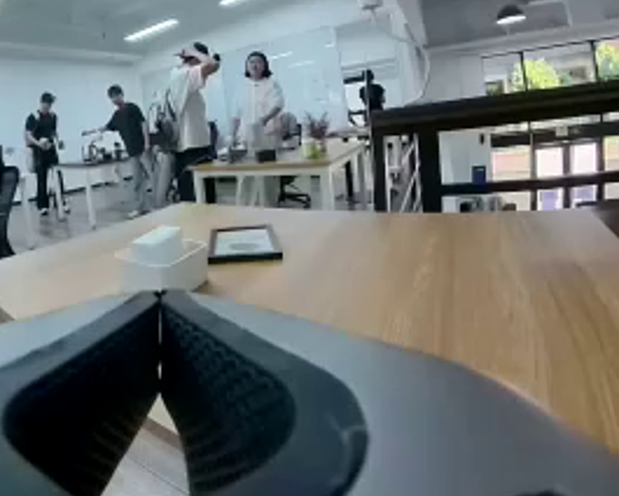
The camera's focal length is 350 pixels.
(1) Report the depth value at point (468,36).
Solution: It's 232.0 inches away.
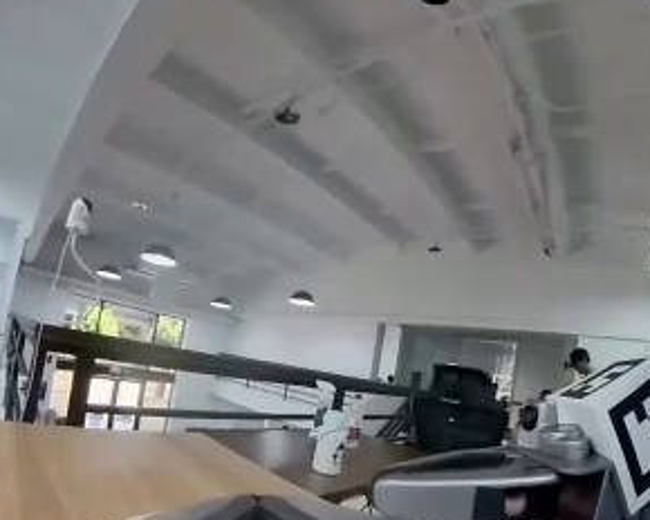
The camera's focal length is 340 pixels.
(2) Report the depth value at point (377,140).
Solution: It's 151.5 inches away.
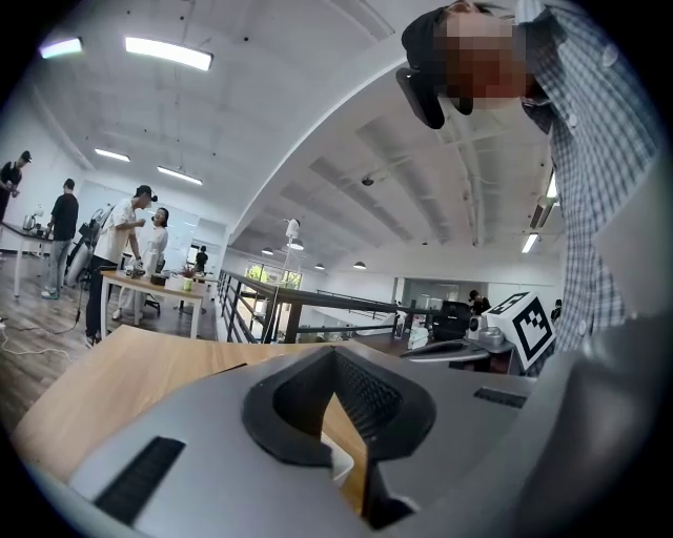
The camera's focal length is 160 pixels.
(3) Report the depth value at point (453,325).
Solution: It's 56.6 inches away.
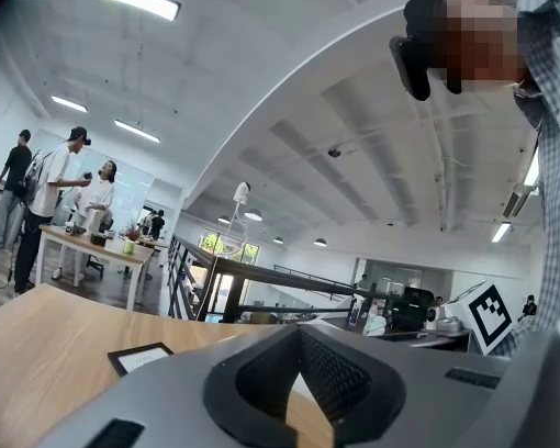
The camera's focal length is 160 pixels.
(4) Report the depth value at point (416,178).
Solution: It's 113.2 inches away.
